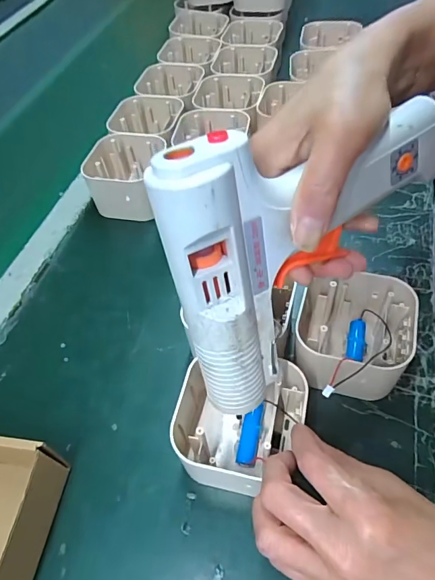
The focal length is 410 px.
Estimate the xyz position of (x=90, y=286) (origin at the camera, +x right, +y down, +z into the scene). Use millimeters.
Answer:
(-135, -4, 440)

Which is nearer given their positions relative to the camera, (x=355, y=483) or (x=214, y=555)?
(x=355, y=483)

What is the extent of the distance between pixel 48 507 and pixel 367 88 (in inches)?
13.55

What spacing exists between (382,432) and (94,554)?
0.769 ft

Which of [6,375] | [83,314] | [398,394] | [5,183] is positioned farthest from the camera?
[5,183]

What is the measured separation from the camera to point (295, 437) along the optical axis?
0.256m

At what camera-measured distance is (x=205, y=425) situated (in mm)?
332

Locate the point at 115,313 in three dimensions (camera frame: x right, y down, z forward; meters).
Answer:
(-0.103, 0.024, 0.416)

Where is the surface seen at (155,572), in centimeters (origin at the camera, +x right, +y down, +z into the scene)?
(-4.3, 19.6, 27.7)

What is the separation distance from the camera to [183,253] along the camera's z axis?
0.627ft

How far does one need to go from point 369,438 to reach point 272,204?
22.1 centimetres

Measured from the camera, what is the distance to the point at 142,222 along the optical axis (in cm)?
49.6

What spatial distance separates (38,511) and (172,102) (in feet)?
1.591

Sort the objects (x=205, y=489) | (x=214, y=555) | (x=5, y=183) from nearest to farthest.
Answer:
(x=214, y=555), (x=205, y=489), (x=5, y=183)

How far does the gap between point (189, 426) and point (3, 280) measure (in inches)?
10.46

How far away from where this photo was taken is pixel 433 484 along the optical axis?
0.296 meters

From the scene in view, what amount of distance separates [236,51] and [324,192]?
0.533 m

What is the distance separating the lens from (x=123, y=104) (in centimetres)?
55.8

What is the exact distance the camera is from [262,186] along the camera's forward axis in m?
0.193

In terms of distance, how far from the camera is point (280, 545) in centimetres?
21.1

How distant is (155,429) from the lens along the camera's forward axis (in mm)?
340

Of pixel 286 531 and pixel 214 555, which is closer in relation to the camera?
pixel 286 531

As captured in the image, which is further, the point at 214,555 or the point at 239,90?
the point at 239,90
